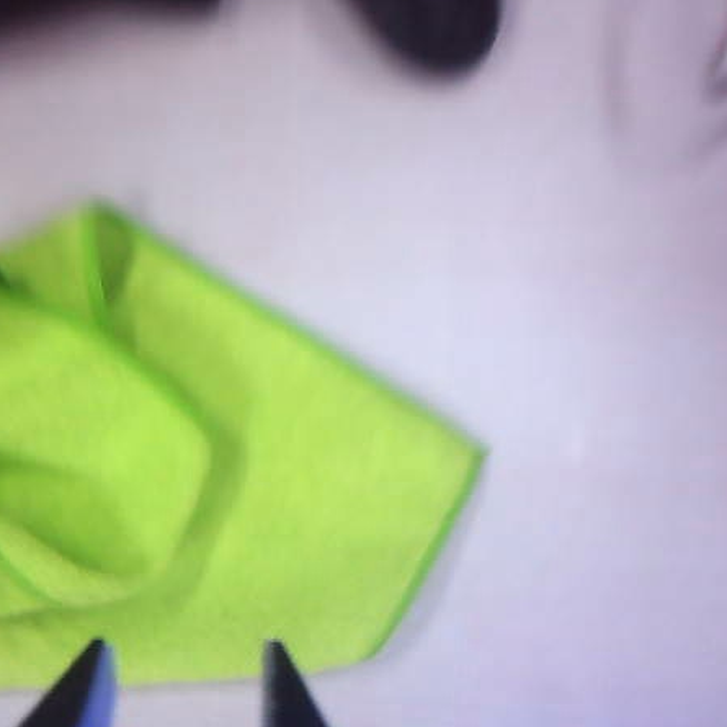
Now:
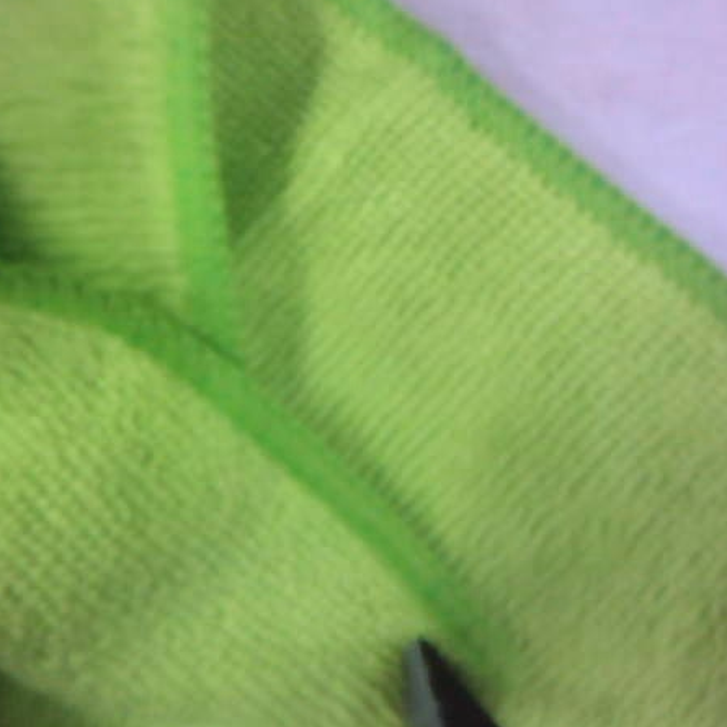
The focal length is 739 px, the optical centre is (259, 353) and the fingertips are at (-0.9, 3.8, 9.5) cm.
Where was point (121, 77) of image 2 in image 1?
[68, 254]
